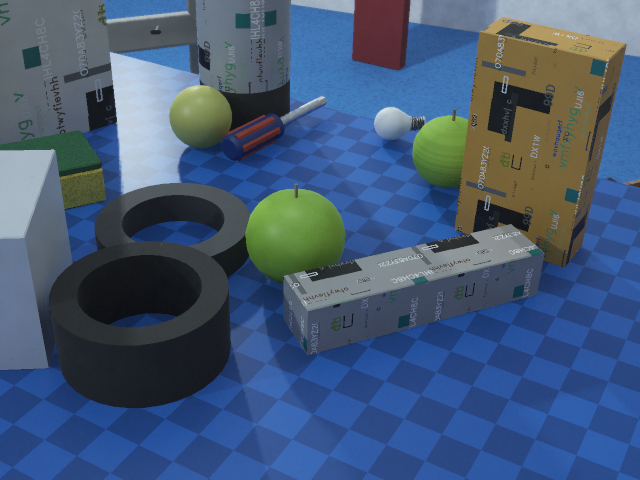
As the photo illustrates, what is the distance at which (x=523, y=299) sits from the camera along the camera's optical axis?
0.63 m

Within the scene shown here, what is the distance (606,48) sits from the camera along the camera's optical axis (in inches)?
23.22

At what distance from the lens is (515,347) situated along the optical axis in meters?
0.58

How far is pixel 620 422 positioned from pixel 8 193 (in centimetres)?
39.5

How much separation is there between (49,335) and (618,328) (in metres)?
0.38

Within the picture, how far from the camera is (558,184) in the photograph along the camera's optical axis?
2.074 feet

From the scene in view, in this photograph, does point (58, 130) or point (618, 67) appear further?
point (58, 130)

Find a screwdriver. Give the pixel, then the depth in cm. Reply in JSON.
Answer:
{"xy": [263, 131], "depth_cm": 79.8}

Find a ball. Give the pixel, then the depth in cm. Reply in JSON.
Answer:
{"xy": [200, 116], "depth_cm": 77.4}

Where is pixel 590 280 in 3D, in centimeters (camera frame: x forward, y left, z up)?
(64.8, -19.9, -3.0)

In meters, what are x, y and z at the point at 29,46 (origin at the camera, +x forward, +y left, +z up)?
(0.756, 0.249, 0.166)

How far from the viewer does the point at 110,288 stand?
578mm

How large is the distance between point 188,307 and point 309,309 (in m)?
0.09

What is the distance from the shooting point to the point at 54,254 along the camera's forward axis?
578 millimetres

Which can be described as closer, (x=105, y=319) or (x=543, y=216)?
(x=105, y=319)

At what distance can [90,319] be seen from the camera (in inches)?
20.38

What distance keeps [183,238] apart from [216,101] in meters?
0.16

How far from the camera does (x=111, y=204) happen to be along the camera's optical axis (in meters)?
0.68
